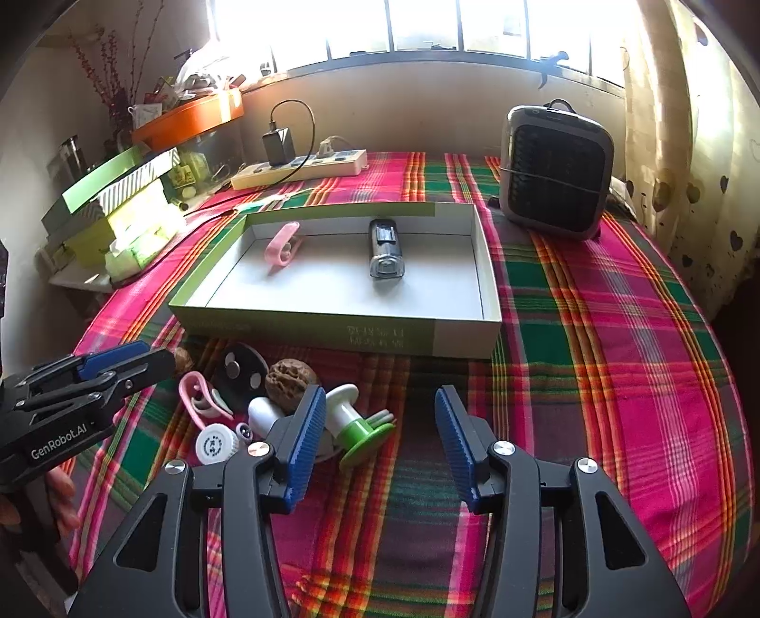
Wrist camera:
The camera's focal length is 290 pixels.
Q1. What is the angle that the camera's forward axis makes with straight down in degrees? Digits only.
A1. 45

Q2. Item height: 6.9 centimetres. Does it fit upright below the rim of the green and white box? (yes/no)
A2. no

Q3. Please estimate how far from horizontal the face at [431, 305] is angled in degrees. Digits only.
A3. 2

